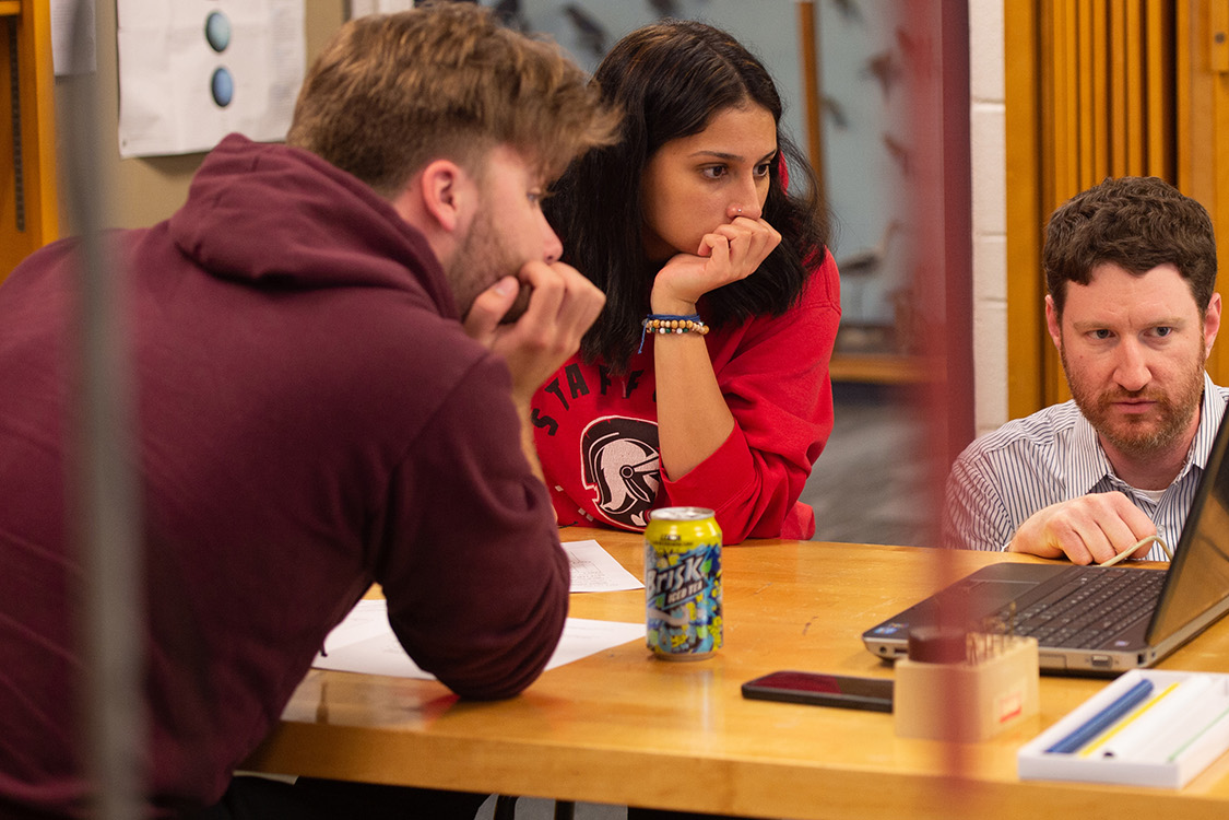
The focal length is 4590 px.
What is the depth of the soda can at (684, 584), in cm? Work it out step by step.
Edges: (684, 507), (684, 661)
Physical size ≈ 12.6 cm
Size in the image = 661 − 507 = 154 px
Depth = focal length × physical size ÷ size in the image = 4590 × 12.6 ÷ 154 = 375.5 cm
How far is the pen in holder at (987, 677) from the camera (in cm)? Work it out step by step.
Edges: (893, 687), (1039, 687)
Physical size ≈ 11.2 cm
Size in the image = 1039 − 893 = 146 px
Depth = focal length × physical size ÷ size in the image = 4590 × 11.2 ÷ 146 = 352.1 cm
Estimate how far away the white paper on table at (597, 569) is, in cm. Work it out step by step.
Edges: (570, 584), (643, 584)
Physical size ≈ 6.5 cm
Size in the image = 643 − 570 = 73 px
Depth = focal length × physical size ÷ size in the image = 4590 × 6.5 ÷ 73 = 408.7 cm
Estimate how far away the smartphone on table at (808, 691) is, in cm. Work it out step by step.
Edges: (745, 683), (892, 696)
Physical size ≈ 11.7 cm
Size in the image = √((892 − 745)² + (696 − 683)²) = 148 px
Depth = focal length × physical size ÷ size in the image = 4590 × 11.7 ÷ 148 = 362.9 cm
